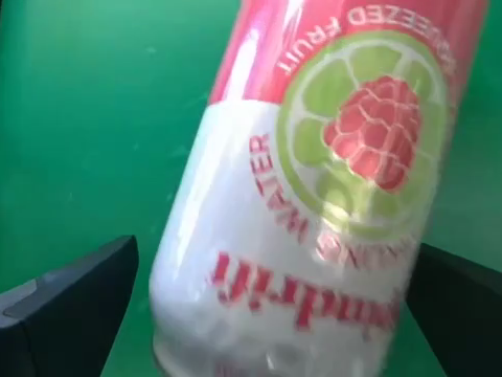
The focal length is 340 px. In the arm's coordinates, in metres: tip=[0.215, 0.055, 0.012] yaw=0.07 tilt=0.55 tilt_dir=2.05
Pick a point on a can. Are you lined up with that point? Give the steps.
Can: at (287, 257)
Where the gripper would land: (266, 250)
Gap right in the image ≈ 0.011 m
Gap up in the image ≈ -0.001 m
Image right, in the arm's axes = (cos(yaw), sin(yaw)) = (cos(0.07), sin(0.07)) = (0.998, 0.070)
Image up, in the arm's axes = (-sin(yaw), cos(yaw)) = (-0.070, 0.998)
Move = gap right × image right + gap up × image up = 0.011 × (0.998, 0.070) + (-0.001) × (-0.070, 0.998) = (0.011, 0.000) m
Goal = tip + move = (0.215, 0.055) + (0.011, 0.000) = (0.226, 0.055) m
Distance to move = √(0.011² + 0.000²) = 0.011 m
Lined up (within 0.02 m)? 0.011 < 0.02, so yes
